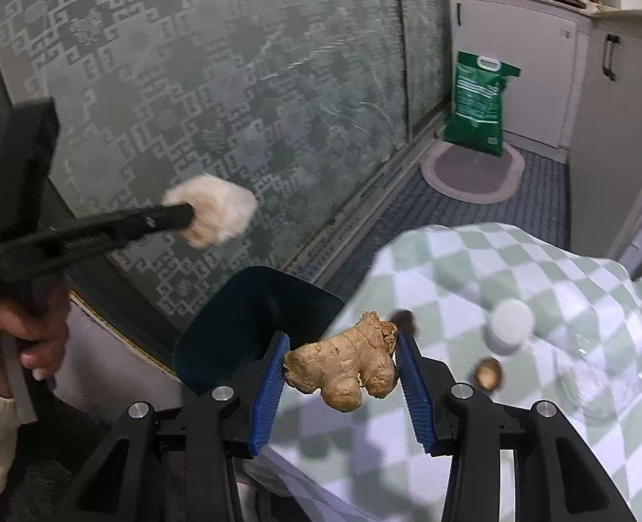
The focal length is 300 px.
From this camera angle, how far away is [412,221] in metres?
0.855

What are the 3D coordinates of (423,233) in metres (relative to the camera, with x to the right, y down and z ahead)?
(0.079, -0.021, 0.219)

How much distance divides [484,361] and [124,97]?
1.418ft

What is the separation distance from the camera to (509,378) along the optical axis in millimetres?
140

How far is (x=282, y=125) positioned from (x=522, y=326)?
1.574 feet

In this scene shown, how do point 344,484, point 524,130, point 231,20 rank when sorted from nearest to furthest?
1. point 344,484
2. point 231,20
3. point 524,130

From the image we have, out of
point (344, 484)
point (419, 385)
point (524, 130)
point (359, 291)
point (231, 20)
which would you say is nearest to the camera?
point (419, 385)

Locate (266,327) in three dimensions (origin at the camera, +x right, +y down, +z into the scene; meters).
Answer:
(-0.107, 0.130, 0.563)

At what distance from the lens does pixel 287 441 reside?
13.9 cm

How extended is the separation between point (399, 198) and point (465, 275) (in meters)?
0.791

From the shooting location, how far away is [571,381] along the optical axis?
123 millimetres

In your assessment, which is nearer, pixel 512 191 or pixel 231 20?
pixel 231 20

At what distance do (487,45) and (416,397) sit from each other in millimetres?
1324

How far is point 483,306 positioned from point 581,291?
87 millimetres

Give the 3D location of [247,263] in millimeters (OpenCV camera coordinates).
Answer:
(-140, 4, 550)

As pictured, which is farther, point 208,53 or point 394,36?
point 394,36

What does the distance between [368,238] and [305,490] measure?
74.0cm

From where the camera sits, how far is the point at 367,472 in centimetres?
12.2

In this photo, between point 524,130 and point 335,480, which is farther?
point 524,130

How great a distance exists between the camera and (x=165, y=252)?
394 millimetres

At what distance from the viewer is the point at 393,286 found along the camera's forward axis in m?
0.193

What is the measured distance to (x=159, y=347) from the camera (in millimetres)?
416

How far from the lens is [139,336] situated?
38.0cm
